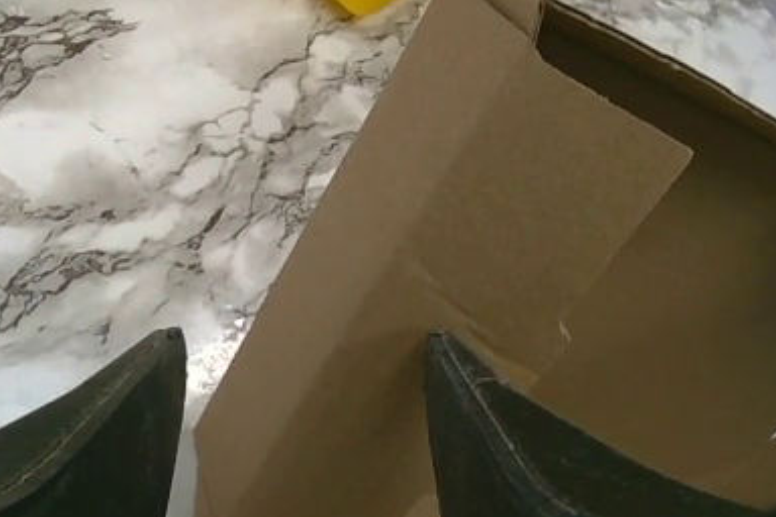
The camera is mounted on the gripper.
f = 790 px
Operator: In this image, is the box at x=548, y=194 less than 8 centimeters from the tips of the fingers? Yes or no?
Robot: Yes.
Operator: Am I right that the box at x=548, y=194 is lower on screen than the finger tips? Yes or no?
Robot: No.
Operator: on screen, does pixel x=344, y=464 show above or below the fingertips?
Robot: Below.
